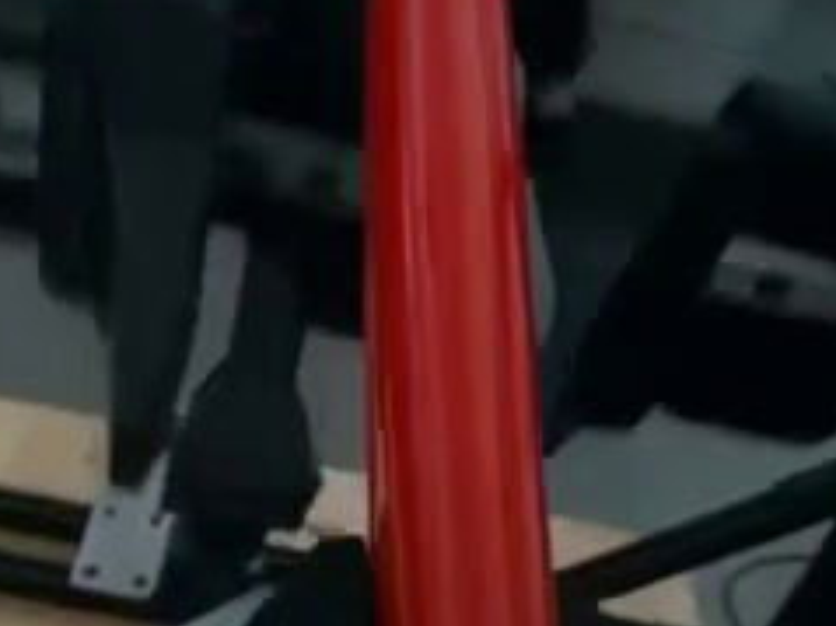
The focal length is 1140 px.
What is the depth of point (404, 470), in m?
0.087
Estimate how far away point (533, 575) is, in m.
0.084
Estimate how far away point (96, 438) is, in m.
0.835
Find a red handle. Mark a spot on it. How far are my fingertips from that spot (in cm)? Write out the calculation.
Where the fingertips would meet: at (432, 597), depth ≈ 11.0 cm
Red handle: at (463, 550), depth ≈ 8.3 cm
Forward = object depth − fingertip depth = 8.3 − 11.0 = -2.7 cm
Right of the fingertips ≈ 0.0 cm
Down from the fingertips ≈ -0.8 cm
Straight-line distance = √(forward² + right² + down²) = √((-2.7)² + 0.0² + (-0.8)²) = 2.8 cm
